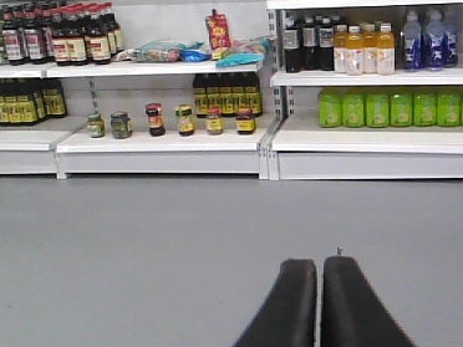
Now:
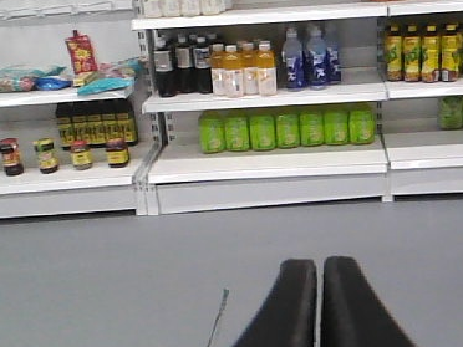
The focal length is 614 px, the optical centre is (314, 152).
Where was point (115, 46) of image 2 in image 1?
[247, 25]
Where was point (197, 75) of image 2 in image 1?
[320, 53]
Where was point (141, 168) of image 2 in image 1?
[265, 136]
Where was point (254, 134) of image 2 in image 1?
[369, 112]
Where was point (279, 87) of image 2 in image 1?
[396, 68]
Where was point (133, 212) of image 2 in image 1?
[257, 175]
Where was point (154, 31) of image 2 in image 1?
[283, 12]
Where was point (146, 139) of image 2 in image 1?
[269, 112]
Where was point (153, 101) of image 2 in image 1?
[280, 76]
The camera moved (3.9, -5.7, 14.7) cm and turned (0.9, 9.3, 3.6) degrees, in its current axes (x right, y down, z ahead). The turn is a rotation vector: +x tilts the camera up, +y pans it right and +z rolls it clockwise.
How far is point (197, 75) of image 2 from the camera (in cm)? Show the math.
Match in image 1: (320, 53)
Lens distortion: small
Without the rotation = (320, 53) rotated by (-0.9, -9.3, -3.6) degrees = (214, 65)
Disparity in x = 214 - 197 = 17 px
Pixels from centre = 214 - 314 = -100 px
Depth = (focal length * move right - pixels from centre * move ahead) / disparity = (614 * 3.9 - (-100) * 14.7) / 17 = (2394.6 - (-1470)) / 17 = 3864.6 / 17 = 227.3 cm
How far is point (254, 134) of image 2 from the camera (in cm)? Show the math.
Match in image 1: (369, 112)
Lens distortion: small
Without the rotation = (369, 112) rotated by (-0.9, -9.3, -3.6) degrees = (267, 121)
Disparity in x = 267 - 254 = 13 px
Pixels from centre = 267 - 314 = -47 px
Depth = (focal length * move right - pixels from centre * move ahead) / disparity = (614 * 3.9 - (-47) * 14.7) / 13 = (2394.6 - (-690.9)) / 13 = 3085.5 / 13 = 237.3 cm
